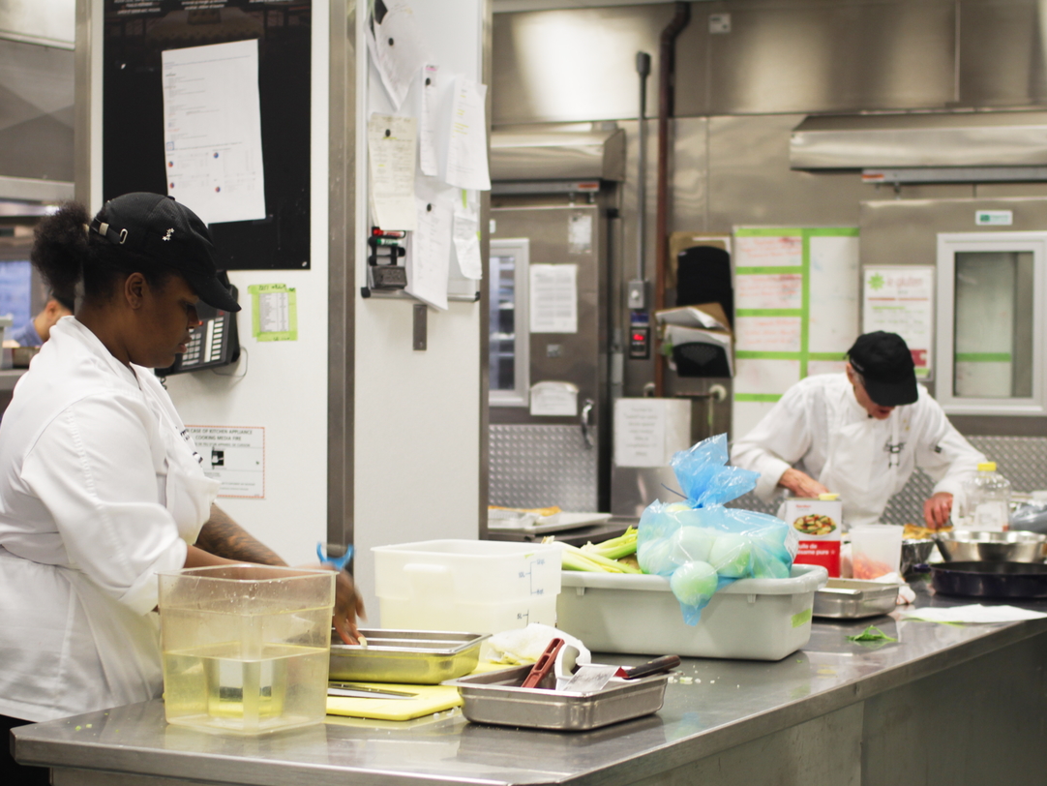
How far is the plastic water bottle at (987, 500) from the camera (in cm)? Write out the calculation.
Endpoints: (986, 461), (986, 530)
Physical size ~ 20.7 cm
Size in pixels = 530 - 461 = 69 px
Focal length ~ 1400 px
Distance = focal length * physical size / size in pixels = 1400 * 20.7 / 69 = 420.0 cm
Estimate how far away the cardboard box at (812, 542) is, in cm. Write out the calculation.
Endpoints: (834, 498), (833, 577)
Physical size ~ 19.4 cm
Size in pixels = sqrt((834 - 833)**2 + (577 - 498)**2) = 79 px
Distance = focal length * physical size / size in pixels = 1400 * 19.4 / 79 = 343.8 cm
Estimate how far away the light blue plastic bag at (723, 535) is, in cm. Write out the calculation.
Endpoints: (702, 440), (789, 577)
Physical size ~ 29.7 cm
Size in pixels = sqrt((789 - 702)**2 + (577 - 440)**2) = 162 px
Distance = focal length * physical size / size in pixels = 1400 * 29.7 / 162 = 256.7 cm
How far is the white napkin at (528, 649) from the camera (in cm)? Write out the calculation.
Endpoints: (482, 644), (590, 662)
Physical size ~ 17.7 cm
Size in pixels = sqrt((590 - 482)**2 + (662 - 644)**2) = 109 px
Distance = focal length * physical size / size in pixels = 1400 * 17.7 / 109 = 227.3 cm
